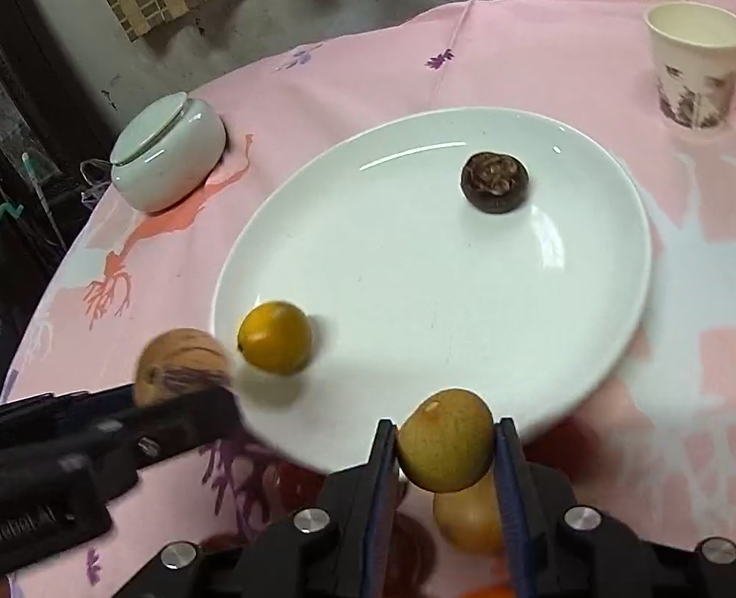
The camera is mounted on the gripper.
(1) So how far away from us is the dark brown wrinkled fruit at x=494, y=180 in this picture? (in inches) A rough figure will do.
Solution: The camera is 10 inches from the dark brown wrinkled fruit at x=494, y=180.
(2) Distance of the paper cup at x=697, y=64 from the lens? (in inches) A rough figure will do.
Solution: Around 8 inches.
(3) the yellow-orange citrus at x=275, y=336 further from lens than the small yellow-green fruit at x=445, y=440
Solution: yes
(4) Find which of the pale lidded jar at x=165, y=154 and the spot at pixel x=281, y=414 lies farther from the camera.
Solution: That's the pale lidded jar at x=165, y=154.
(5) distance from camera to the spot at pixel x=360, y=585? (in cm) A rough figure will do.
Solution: It's 7 centimeters away.
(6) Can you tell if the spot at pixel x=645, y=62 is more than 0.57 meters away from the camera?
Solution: no
